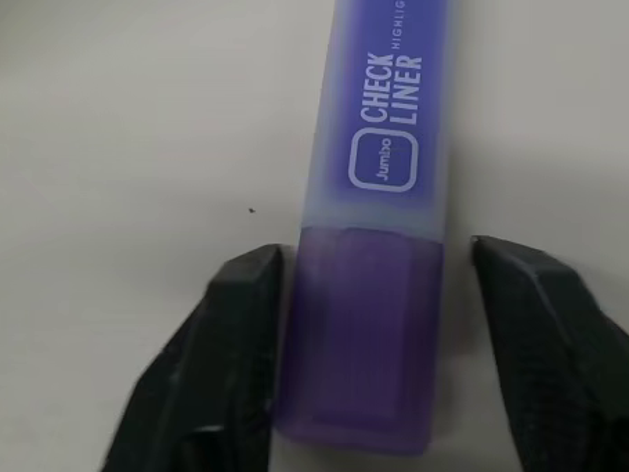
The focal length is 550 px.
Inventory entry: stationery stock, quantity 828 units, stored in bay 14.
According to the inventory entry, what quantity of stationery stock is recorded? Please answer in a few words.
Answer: 828 units
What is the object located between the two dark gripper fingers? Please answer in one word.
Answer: Highlighter
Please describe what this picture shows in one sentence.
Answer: The picture shows a purple highlighter labelled "Jumbo Check Liner" lying on a pale surface between two black gripper fingers.
Report the depth value at the spot at (342, 11). In cm, please.
Answer: ~10.4 cm
More than 20 cm between the camera and the purple marker at (382, 186)? (Y/N)
Answer: N
Please tell me the depth of the spot at (445, 136) as seen from the camera. In cm, please.
Answer: ~9.8 cm
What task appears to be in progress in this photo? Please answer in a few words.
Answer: Grasping a highlighter
